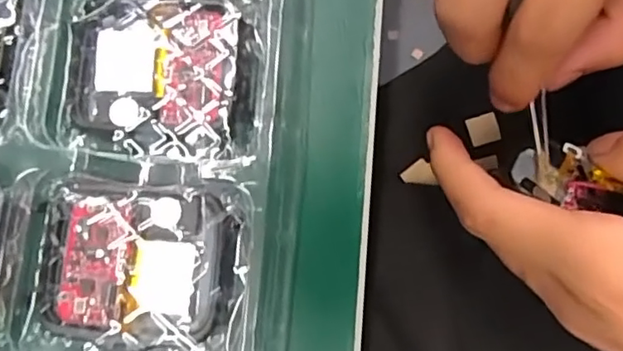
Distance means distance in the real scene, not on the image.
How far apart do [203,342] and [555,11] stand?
0.455 feet

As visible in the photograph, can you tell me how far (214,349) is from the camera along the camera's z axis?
130 millimetres

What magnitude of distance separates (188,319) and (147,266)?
0.02m

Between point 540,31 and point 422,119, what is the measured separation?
5.27 inches

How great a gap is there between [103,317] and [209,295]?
2.5cm

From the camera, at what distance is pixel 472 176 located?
0.20 m

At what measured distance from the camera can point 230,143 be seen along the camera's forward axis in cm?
13.9

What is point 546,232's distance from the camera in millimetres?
184

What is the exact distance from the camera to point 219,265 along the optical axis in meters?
0.14

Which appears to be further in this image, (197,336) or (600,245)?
(600,245)

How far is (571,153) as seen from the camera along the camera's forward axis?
221mm

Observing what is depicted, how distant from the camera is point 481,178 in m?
0.20

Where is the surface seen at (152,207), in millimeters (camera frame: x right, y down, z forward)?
(-38, 8, 136)

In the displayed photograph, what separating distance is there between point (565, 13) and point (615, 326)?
0.312 feet

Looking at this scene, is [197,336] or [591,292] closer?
[197,336]

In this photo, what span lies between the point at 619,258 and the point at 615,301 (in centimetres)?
1.3

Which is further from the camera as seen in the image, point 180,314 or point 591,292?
point 591,292

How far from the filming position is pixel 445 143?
22.1 centimetres

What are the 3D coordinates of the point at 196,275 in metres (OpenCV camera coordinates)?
(-0.028, 0.024, 0.137)

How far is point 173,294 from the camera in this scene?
13.5cm

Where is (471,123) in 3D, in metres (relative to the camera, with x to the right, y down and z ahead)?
(0.085, -0.027, 0.313)
